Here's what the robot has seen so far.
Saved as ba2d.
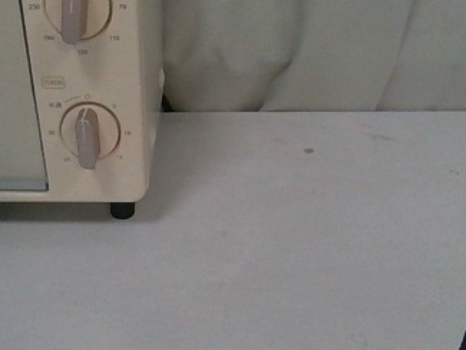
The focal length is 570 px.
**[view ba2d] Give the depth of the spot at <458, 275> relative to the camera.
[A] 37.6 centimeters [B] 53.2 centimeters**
A

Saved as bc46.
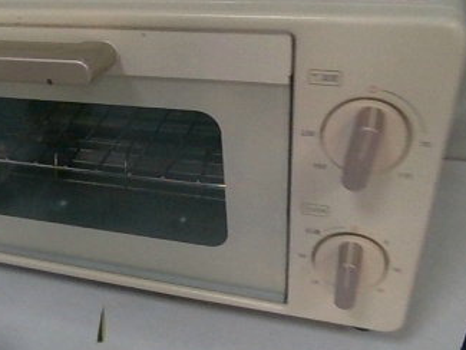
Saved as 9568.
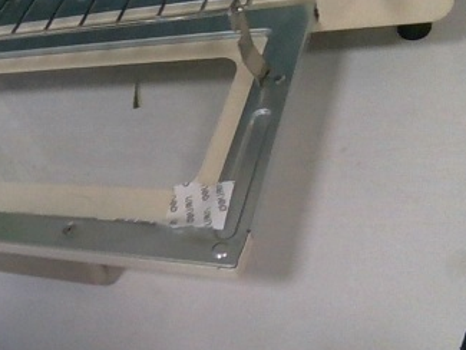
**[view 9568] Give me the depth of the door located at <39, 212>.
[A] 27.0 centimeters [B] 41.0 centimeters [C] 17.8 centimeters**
A

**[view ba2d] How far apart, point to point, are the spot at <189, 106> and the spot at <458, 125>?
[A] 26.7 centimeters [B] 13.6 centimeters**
A

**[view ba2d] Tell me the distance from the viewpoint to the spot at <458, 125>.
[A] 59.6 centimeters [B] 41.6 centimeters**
A

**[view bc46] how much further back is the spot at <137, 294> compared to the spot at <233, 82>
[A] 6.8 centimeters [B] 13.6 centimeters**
B

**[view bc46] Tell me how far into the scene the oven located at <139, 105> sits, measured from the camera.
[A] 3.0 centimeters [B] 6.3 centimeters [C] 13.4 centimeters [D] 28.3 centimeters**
D

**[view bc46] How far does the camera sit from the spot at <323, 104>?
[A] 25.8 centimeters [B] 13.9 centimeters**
A

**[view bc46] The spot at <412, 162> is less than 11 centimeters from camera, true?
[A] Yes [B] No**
B

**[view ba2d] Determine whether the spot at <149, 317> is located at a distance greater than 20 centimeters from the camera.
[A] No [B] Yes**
B

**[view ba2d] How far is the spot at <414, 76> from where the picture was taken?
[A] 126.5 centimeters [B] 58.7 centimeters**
B

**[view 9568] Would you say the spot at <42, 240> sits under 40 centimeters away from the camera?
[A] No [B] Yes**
B

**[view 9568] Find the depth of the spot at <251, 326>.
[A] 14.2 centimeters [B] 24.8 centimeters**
B

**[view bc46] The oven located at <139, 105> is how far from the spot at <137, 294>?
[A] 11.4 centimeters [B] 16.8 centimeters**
B

